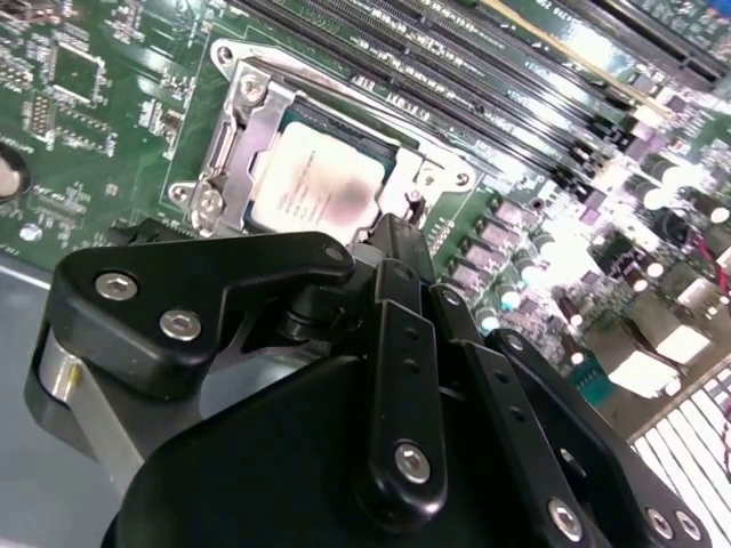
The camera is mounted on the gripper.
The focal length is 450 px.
Prompt: Which has the larger distance to the camera, the surface at (495, 347) or the green motherboard at (93, 104)? Answer in a sentence.
Response: It would be the green motherboard at (93, 104).

Prompt: Please give distance of the surface at (192, 246) from the surface at (459, 66). Tell me briefly.
Response: Estimated: 0.11 m.

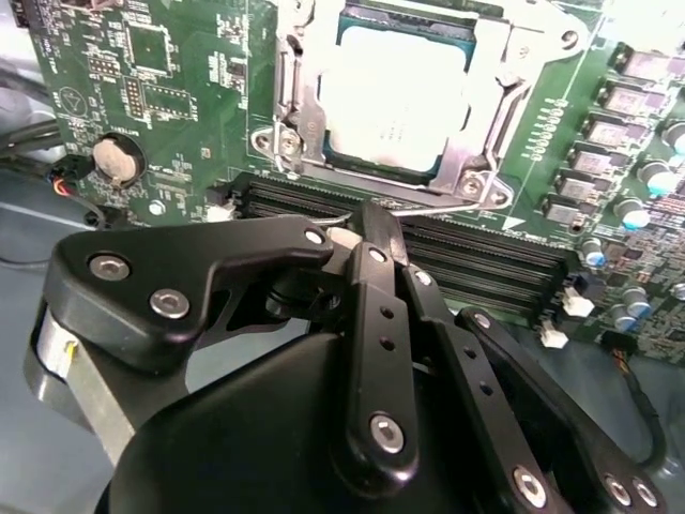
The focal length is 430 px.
Prompt: Which has the larger distance to the camera, the surface at (392, 46) or the surface at (109, 162)? Answer in a sentence.
Response: It would be the surface at (109, 162).

Prompt: Please give distance of the cpu at (390, 101) from the surface at (302, 457). Tell me briefly.
Response: Estimated: 0.11 m.

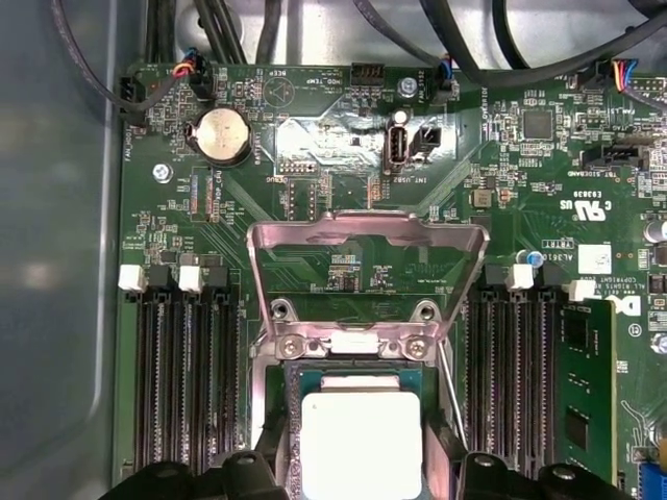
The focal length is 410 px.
Prompt: Please give distance of the motherboard socket at (294, 417) from the surface at (300, 24). Tell me briefly.
Response: Estimated: 0.16 m.

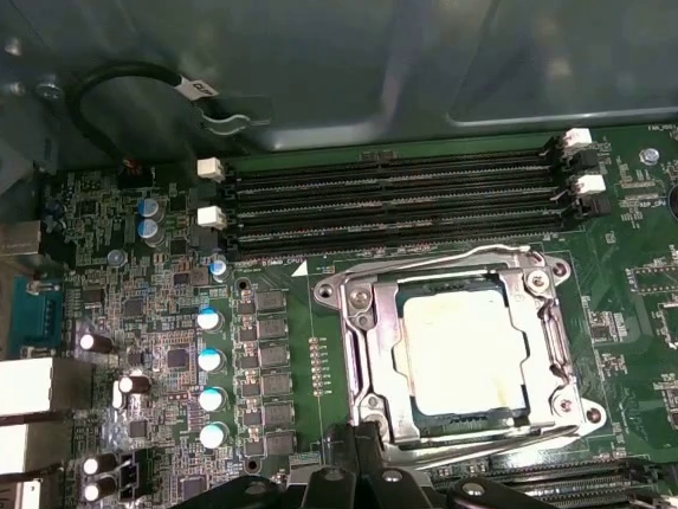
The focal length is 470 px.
Prompt: Please give distance of the motherboard socket at (457, 343) from the surface at (218, 84). Tell me briefly.
Response: Estimated: 0.13 m.

